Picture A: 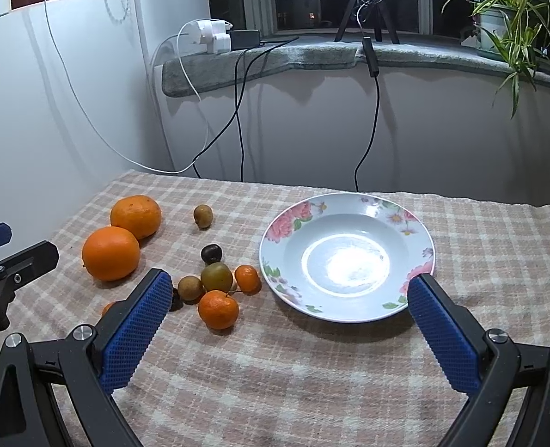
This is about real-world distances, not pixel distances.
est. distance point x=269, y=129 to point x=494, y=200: 20.0 inches
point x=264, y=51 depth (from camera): 17.6 inches
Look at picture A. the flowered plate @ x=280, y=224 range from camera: 12.6 inches
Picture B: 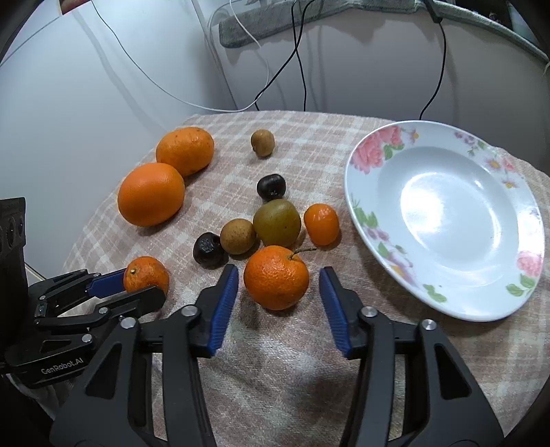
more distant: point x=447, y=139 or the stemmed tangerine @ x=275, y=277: Point x=447, y=139
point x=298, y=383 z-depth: 3.5 inches
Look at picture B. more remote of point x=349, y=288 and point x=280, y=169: Point x=280, y=169
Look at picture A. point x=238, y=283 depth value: 11.4 inches
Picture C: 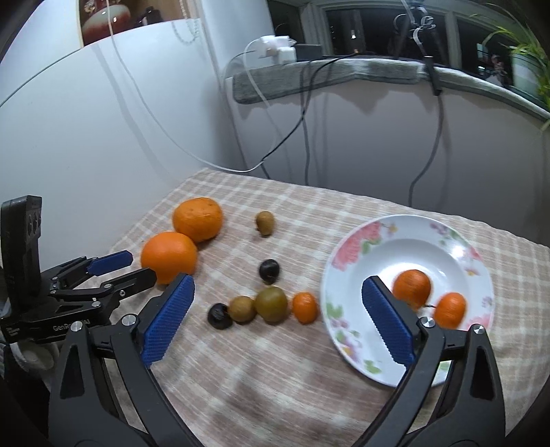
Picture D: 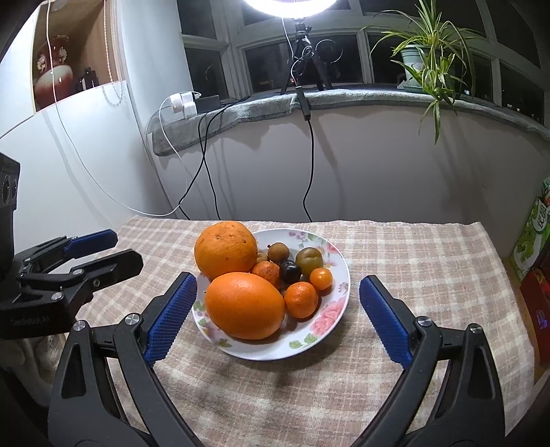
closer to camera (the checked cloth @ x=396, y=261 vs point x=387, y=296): Point x=387, y=296
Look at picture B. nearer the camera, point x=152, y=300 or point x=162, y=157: Point x=152, y=300
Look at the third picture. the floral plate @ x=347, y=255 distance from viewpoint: 7.7 inches
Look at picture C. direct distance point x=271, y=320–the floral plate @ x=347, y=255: 3.8 inches
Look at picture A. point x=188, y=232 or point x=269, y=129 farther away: Point x=269, y=129
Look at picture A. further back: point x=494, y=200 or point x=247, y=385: Point x=494, y=200
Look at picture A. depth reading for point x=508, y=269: 9.7 inches
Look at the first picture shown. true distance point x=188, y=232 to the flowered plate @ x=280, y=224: 5.3 inches
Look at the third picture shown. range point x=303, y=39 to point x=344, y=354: 48.0 inches
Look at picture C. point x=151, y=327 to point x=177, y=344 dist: 6.2 inches
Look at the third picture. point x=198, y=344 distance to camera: 6.9 inches
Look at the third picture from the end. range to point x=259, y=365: 3.9 inches
